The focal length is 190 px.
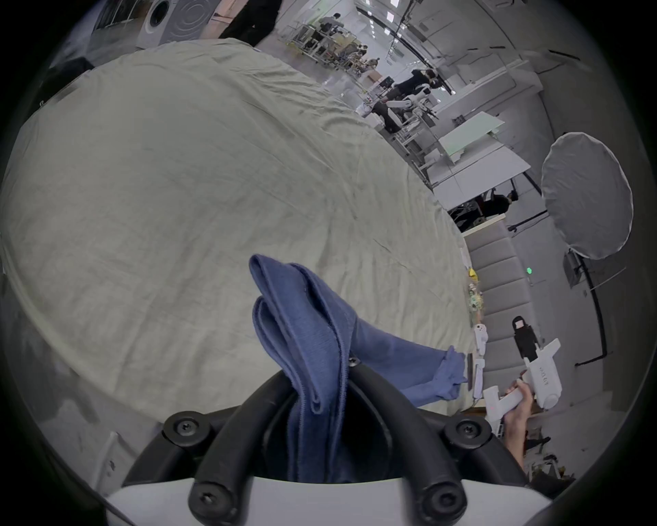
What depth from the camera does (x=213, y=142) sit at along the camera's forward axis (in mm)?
230

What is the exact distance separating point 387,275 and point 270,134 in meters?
0.370

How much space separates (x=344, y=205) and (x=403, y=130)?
4.436m

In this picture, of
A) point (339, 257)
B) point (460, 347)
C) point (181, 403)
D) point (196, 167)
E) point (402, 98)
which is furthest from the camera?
point (402, 98)

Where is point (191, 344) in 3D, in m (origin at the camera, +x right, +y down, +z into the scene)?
(-0.131, 0.077, 0.146)

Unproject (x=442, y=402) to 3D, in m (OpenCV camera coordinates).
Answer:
(0.320, 0.390, 0.393)

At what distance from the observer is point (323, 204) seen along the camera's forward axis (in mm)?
335

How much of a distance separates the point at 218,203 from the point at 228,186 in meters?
0.035

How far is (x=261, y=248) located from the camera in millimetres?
232

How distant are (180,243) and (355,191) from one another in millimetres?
367

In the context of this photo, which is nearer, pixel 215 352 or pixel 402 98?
pixel 215 352

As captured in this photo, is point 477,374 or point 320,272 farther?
point 477,374

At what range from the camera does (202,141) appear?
21.8 centimetres

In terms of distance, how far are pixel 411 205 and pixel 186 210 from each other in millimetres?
683

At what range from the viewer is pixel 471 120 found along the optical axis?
2768 mm

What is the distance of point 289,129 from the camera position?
35.8 centimetres

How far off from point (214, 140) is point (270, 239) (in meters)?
0.193

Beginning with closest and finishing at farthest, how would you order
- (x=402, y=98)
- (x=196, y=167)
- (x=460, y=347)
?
(x=196, y=167) → (x=460, y=347) → (x=402, y=98)

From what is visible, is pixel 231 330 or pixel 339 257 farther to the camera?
pixel 339 257

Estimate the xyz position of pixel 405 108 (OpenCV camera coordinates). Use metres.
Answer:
(1.507, -3.054, 2.828)

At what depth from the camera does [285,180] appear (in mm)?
298

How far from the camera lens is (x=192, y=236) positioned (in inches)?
7.09

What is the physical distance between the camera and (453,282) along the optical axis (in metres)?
0.706
